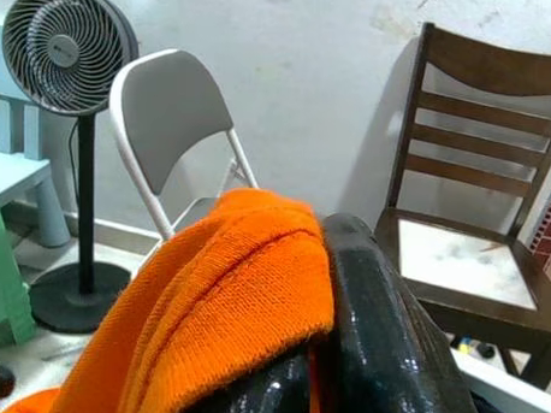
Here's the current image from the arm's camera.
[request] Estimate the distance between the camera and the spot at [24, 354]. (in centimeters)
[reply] 116.8 centimetres.
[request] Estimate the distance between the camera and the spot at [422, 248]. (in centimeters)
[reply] 107.7 centimetres.
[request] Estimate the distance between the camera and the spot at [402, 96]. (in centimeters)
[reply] 122.5 centimetres.
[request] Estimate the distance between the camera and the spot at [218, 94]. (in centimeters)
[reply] 109.2 centimetres.
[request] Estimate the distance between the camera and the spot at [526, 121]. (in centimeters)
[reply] 114.8 centimetres.
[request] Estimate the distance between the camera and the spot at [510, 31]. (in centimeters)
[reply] 111.8 centimetres.
